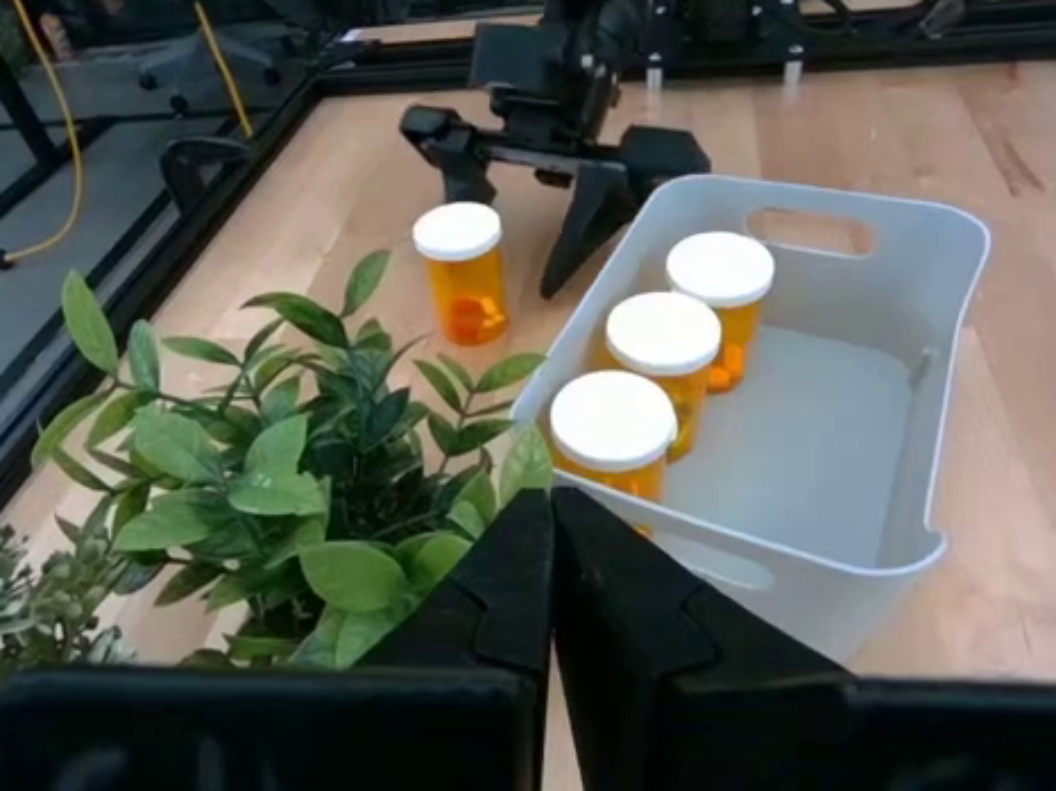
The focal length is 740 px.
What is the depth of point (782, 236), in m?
0.365
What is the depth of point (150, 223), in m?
1.903
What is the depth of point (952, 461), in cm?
29.6
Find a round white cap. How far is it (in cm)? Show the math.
Position in the image: (461, 227)
Opposite edges: (413, 232), (499, 232)
Size in the image = 499 − 413 = 86 px
Physical size ≈ 4.3 cm
Depth = focal length × physical size ÷ size in the image = 740 × 4.3 ÷ 86 = 37.0 cm
